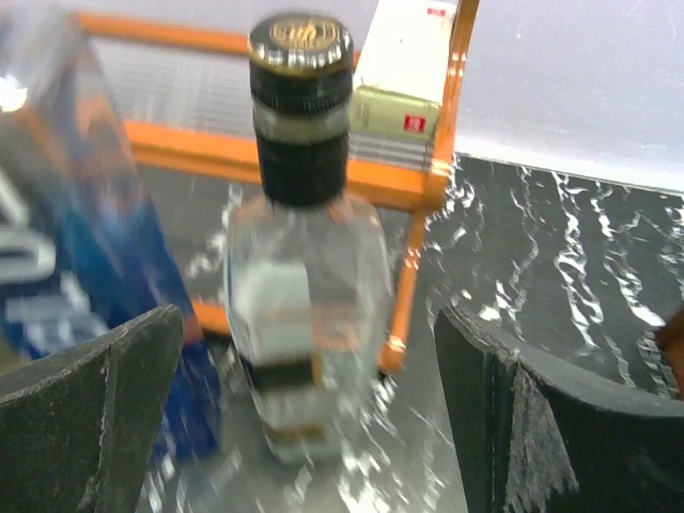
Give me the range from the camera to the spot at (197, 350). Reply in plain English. I'd say 0.266 metres.
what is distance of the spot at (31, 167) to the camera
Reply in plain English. 0.119 metres or so.
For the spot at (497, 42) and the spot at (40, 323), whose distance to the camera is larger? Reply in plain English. The spot at (497, 42), by depth.
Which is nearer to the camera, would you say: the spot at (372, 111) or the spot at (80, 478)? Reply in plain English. The spot at (80, 478), I think.
